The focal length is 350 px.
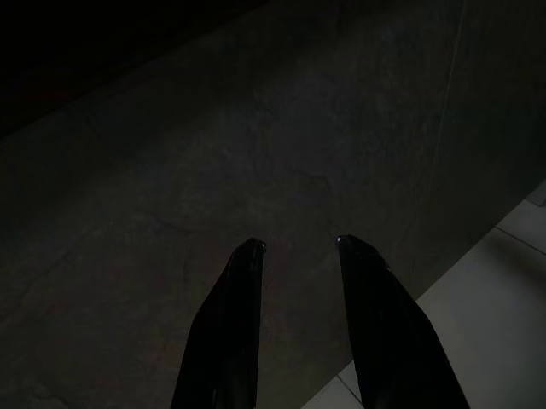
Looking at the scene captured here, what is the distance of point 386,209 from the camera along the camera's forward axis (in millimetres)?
406

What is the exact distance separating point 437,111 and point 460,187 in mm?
216

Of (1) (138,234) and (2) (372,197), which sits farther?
(2) (372,197)

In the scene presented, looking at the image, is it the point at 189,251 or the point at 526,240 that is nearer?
the point at 189,251

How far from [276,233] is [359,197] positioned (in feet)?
0.345

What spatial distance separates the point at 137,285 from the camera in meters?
0.239

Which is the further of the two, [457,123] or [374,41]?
[457,123]

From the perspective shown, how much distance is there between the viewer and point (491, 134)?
480mm

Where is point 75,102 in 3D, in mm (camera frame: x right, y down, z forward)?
(-90, -46, 156)

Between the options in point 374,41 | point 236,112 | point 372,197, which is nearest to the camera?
point 236,112

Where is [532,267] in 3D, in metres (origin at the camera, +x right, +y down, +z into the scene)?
(0.637, 0.158, 0.836)

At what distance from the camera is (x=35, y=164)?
0.160m

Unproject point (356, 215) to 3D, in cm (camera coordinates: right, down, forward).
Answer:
(8.9, 1.2, 37.1)

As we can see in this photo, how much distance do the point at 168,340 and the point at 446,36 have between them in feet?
1.158

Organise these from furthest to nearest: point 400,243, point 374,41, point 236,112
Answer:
point 400,243 → point 374,41 → point 236,112

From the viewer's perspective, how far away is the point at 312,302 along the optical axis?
0.426m

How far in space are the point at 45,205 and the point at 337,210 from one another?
0.802 feet

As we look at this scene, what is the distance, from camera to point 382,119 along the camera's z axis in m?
0.303

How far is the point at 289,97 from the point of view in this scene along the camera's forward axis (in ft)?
0.745

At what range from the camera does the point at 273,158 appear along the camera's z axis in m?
0.249

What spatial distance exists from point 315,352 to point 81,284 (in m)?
0.425

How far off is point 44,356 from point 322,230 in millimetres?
245

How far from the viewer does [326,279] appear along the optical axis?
41.4 cm
